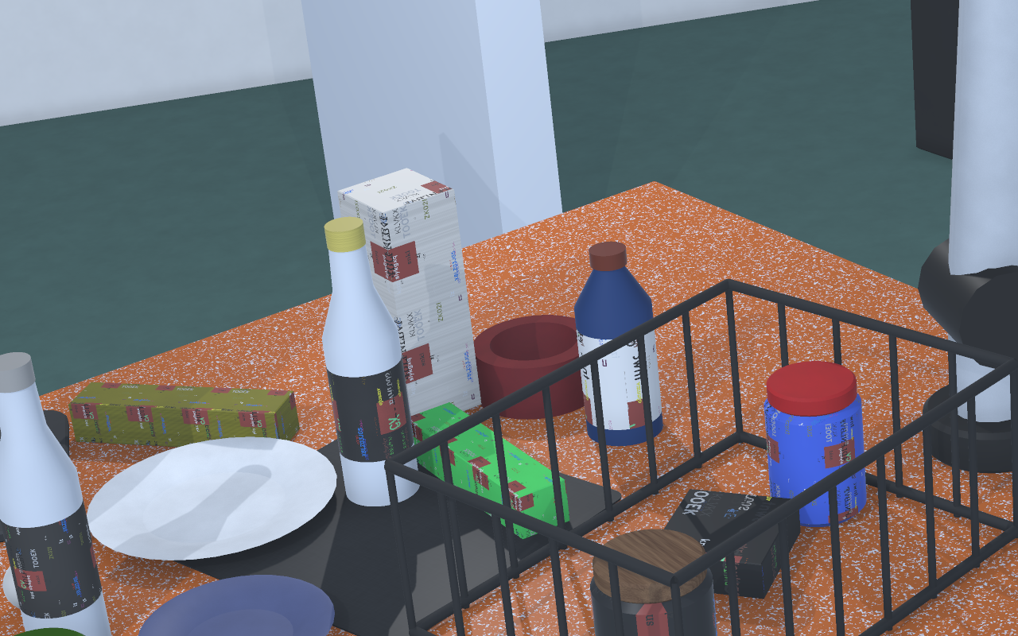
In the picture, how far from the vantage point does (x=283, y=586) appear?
1.724 meters

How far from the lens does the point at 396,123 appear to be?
3.740 meters

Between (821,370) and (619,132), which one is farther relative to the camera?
(619,132)

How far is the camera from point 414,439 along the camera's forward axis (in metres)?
1.898

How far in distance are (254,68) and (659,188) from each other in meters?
2.715

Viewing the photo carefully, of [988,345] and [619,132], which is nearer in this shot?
[988,345]

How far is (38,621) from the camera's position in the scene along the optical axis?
1.671 metres

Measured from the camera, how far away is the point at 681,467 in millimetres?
1831

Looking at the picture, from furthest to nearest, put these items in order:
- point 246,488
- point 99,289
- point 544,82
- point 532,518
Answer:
point 99,289 > point 544,82 > point 246,488 > point 532,518

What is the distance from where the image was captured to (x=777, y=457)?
1730 mm

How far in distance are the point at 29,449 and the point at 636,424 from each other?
0.514 m

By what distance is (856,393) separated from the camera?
171.8 cm

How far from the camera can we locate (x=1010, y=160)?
1.707 metres

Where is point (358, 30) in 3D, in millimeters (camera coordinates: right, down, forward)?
(-243, -464, 3751)

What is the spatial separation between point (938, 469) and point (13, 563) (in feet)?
2.314

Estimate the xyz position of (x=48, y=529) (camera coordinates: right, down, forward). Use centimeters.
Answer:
(-32.5, 14.9, 163.9)

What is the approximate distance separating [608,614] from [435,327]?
0.478 meters
